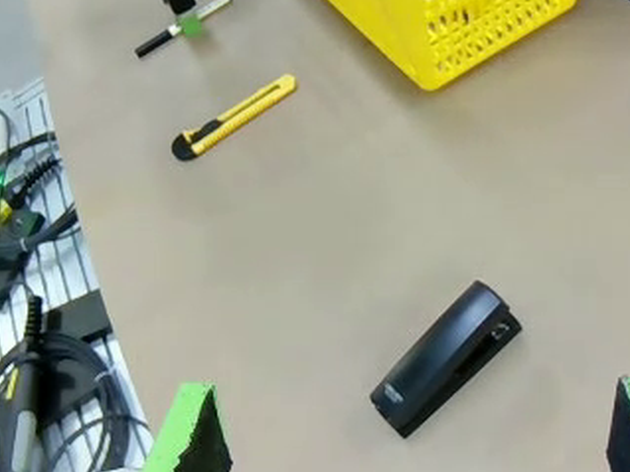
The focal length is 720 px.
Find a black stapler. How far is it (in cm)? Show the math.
Pixel: (447, 360)
Endpoints: (385, 418), (502, 300)
Apparent size = √((502 - 385)² + (418 - 300)²) = 166 px
Actual size ≈ 11.3 cm
Depth = focal length × actual size / apparent size = 720 × 11.3 / 166 = 49.0 cm
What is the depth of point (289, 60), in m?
0.763
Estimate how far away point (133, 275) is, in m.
0.626
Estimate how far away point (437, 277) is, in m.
0.560
